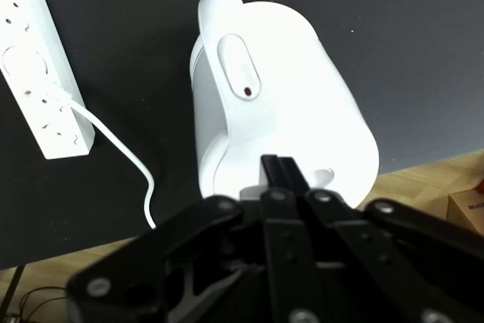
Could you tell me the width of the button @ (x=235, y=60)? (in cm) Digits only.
1.8

